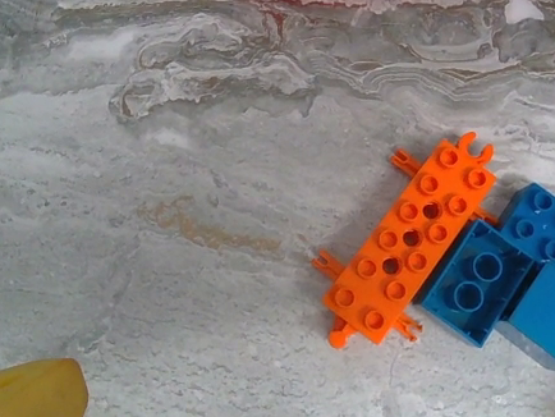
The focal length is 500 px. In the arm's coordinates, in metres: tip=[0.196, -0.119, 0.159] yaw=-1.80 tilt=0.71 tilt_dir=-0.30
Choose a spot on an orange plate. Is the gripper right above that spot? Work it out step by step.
Orange plate: at (412, 242)
Going straight down, the gripper lands at: (313, 353)
Offset right in the picture ~ 0.044 m
Offset up in the picture ~ 0.049 m
Picture right, in the arm's axes = (cos(yaw), sin(yaw)) = (cos(-1.80), sin(-1.80)) = (-0.227, -0.974)
Picture up, in the arm's axes = (-sin(yaw), cos(yaw)) = (0.974, -0.227)
Move = offset right * picture right + offset up * picture up = 0.044 * (-0.227, -0.974) + 0.049 * (0.974, -0.227) = (0.038, -0.054) m
Goal = tip + move = (0.196, -0.119) + (0.038, -0.054) = (0.234, -0.173) m
Distance to move = sqrt(0.038**2 + (-0.054)**2) = 0.066 m
Lined up (within 0.02 m)? 0.066 >= 0.02, so no
